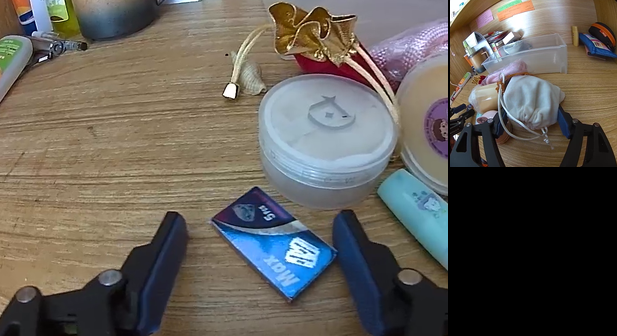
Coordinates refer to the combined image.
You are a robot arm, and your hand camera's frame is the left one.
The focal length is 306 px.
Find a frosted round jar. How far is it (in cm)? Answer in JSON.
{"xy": [326, 140], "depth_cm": 12.4}
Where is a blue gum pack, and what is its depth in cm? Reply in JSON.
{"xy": [276, 249], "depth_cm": 11.5}
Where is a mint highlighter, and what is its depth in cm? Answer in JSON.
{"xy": [441, 233], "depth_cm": 10.7}
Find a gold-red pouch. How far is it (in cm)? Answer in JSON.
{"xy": [316, 33], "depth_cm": 13.4}
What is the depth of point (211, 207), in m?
0.135
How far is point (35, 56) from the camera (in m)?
0.240
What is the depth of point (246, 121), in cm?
17.6
